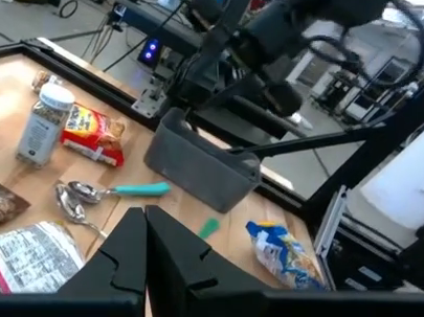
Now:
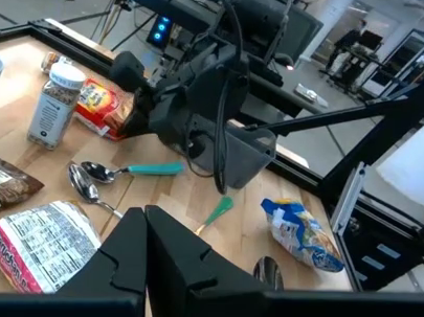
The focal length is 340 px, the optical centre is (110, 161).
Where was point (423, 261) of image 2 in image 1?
[403, 284]
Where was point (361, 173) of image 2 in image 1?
[343, 196]
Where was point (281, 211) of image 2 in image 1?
[264, 234]
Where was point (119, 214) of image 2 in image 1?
[105, 235]
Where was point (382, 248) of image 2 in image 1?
[364, 271]
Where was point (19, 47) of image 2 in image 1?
[10, 65]
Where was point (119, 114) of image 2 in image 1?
[108, 134]
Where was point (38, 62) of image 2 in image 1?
[29, 80]
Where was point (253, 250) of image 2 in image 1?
hidden
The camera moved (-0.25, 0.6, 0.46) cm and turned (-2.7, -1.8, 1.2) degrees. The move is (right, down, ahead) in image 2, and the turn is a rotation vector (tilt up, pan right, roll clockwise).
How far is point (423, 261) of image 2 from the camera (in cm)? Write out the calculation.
Same point in image 1: (403, 284)
Lens distortion: small
Corrected for the turn = (403, 284) rotated by (2.7, 1.8, -1.2) degrees = (420, 263)
Shift in x = 420 - 423 = -3 px, too small to triangulate
Depth ≈ 68.1 cm
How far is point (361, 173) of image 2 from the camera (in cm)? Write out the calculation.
Same point in image 1: (343, 196)
Lens distortion: small
Corrected for the turn = (343, 196) rotated by (2.7, 1.8, -1.2) degrees = (359, 175)
Shift in x = 359 - 361 = -2 px, too small to triangulate
Depth ≈ 64.7 cm
